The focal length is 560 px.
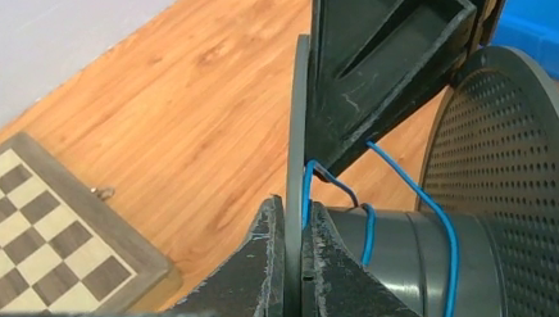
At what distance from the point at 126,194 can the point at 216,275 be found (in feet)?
1.49

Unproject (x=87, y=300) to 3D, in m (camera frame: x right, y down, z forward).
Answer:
(-0.142, 0.106, 0.418)

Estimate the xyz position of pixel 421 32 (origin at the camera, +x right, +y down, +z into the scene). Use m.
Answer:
(0.053, -0.047, 0.203)

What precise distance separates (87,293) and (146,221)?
9.1 cm

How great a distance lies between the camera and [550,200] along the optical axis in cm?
13.3

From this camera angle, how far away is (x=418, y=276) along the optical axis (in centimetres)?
16.4

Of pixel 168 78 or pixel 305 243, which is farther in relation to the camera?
pixel 168 78

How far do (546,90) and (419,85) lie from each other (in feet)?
0.20

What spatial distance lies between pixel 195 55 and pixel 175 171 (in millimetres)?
196

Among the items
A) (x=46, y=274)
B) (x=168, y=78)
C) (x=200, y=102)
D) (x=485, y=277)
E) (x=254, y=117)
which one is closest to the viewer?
(x=485, y=277)

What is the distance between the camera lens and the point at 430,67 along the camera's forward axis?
0.20 meters

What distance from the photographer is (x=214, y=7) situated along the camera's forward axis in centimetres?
75.1

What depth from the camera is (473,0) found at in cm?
19.1

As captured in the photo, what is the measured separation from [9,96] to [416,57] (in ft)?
1.93

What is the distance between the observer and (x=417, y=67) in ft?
0.64

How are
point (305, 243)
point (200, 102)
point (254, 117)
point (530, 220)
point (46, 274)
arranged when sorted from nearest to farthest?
point (305, 243) → point (530, 220) → point (46, 274) → point (254, 117) → point (200, 102)

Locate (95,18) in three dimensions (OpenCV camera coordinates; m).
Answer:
(-0.234, -0.178, 0.709)

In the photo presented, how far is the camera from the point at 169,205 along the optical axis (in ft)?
1.66

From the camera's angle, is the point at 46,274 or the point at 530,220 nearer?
the point at 530,220

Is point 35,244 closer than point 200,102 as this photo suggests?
Yes

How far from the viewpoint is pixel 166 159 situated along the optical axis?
0.55 meters

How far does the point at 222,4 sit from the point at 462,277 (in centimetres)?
64.8

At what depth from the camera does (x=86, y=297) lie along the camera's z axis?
1.383ft
